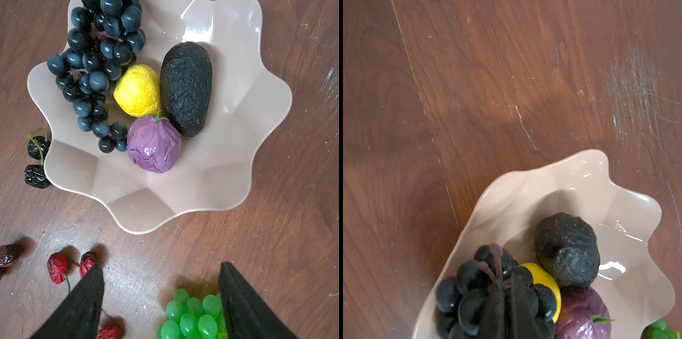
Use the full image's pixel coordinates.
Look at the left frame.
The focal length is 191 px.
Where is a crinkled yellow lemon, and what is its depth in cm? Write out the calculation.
Location: (137, 91)
Opposite edges: (113, 92), (159, 89)
Size in pixels = √((159 - 113)² + (92 - 89)²) = 46 px
Actual size ≈ 5.1 cm
Distance = focal length × actual size / size in pixels = 191 × 5.1 / 46 = 21.2 cm
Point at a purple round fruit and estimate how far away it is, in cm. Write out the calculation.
Location: (154, 145)
Opposite edges: (127, 136), (180, 152)
Size in pixels = √((180 - 127)² + (152 - 136)²) = 55 px
Actual size ≈ 5.7 cm
Distance = focal length × actual size / size in pixels = 191 × 5.7 / 55 = 19.8 cm
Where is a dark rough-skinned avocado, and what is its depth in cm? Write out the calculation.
Location: (187, 88)
Opposite edges: (160, 88), (211, 90)
Size in pixels = √((211 - 160)² + (90 - 88)²) = 51 px
Actual size ≈ 5.4 cm
Distance = focal length × actual size / size in pixels = 191 × 5.4 / 51 = 20.2 cm
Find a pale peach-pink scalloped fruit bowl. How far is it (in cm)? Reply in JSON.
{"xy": [195, 181], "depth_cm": 20.3}
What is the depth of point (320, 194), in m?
0.23
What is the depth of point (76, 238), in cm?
24.7
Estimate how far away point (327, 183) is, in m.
0.23
